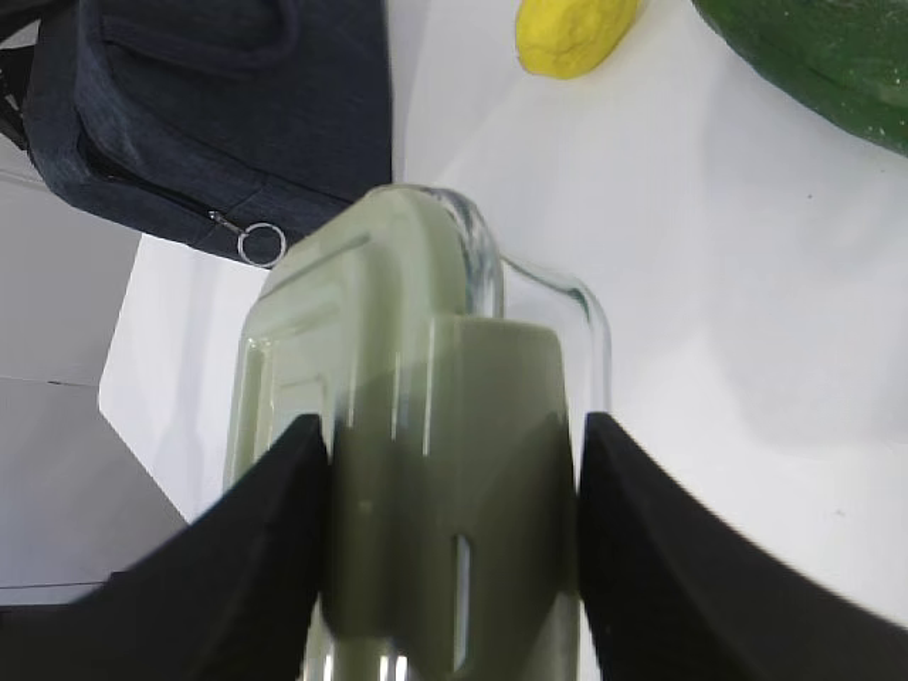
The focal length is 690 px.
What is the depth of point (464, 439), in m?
0.100
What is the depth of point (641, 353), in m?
0.307
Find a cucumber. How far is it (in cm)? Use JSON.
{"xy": [825, 64], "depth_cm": 23.9}
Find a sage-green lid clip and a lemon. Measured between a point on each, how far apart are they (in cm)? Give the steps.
Sage-green lid clip: pixel (456, 468), depth ≈ 9.9 cm
Lemon: pixel (571, 37), depth ≈ 33.3 cm
Gap across the image ≈ 16.3 cm
Depth gap = 33.3 − 9.9 = 23.4 cm
Straight-line distance = √(gap across the image² + depth gap²) = √(16.3² + 23.4²) = 28.5 cm
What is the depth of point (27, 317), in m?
1.302
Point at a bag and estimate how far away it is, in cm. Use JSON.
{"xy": [214, 100], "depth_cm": 39.4}
